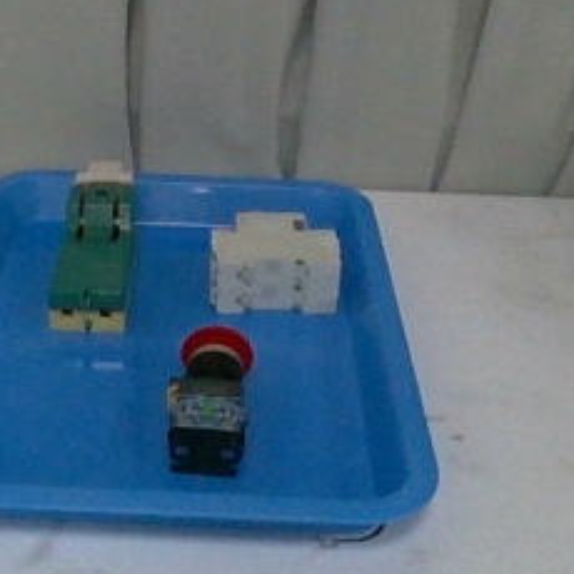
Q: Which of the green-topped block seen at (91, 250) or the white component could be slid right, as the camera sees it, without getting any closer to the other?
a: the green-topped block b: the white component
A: b
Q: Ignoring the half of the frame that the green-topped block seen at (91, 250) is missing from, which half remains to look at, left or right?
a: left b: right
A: a
